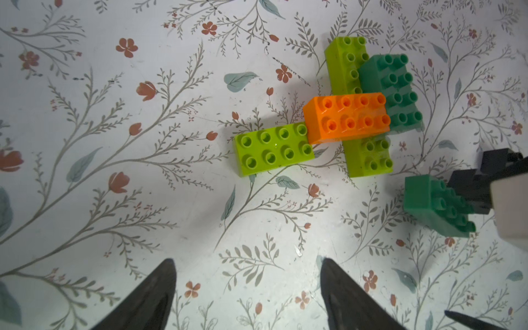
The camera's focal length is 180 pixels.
Measured from the camera, the joined bricks near 345,117 is 15 centimeters away.
In the left-right direction, the joined bricks near 345,117 is displaced from the claw by 8 centimeters to the right.
Seen from the hand camera, aiming at the joined bricks near 345,117 calls for a shift up.
